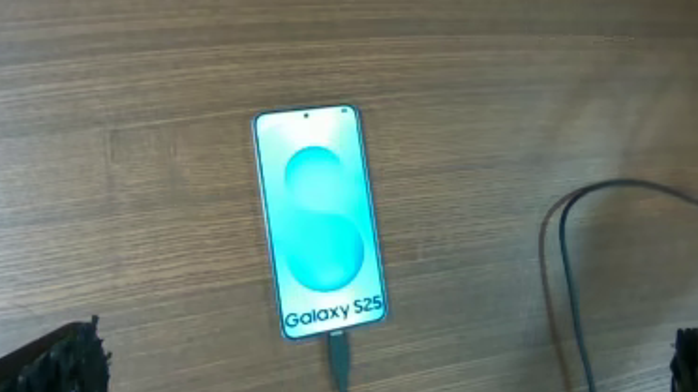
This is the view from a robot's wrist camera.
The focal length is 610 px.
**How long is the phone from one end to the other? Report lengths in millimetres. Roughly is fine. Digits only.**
145

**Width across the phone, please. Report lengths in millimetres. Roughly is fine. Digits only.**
70

